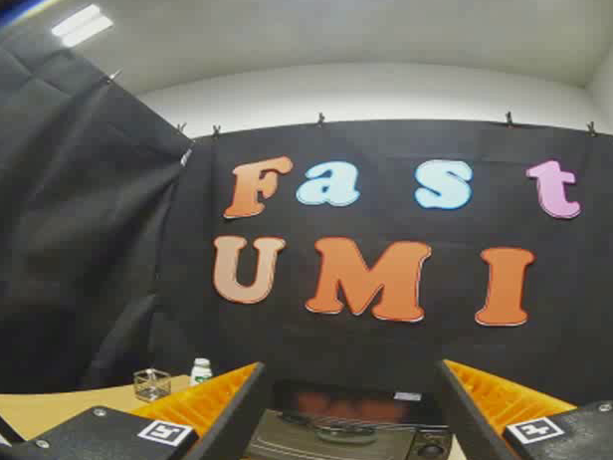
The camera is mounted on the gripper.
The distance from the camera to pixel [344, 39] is 2107 mm.
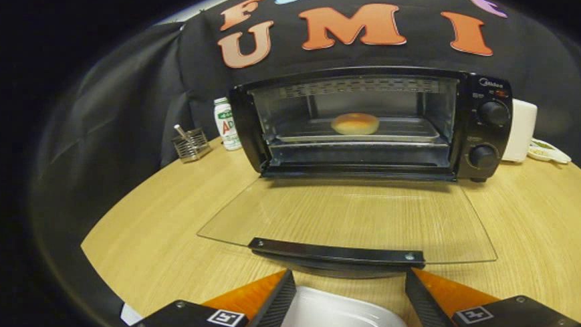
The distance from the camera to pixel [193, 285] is 198 mm.
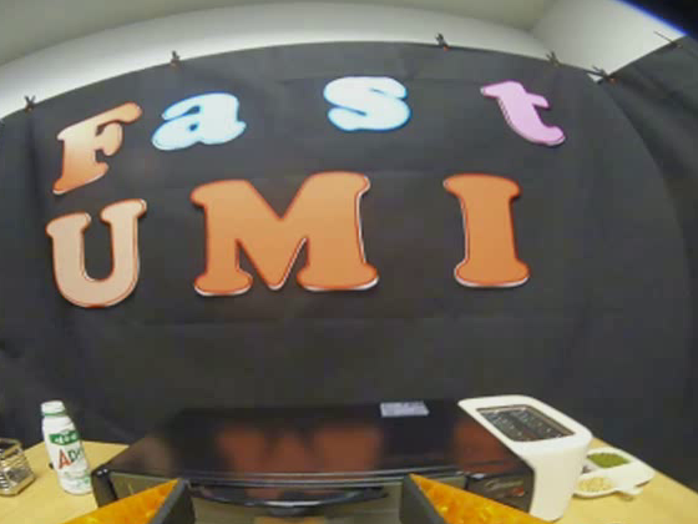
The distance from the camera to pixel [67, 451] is 412 mm.
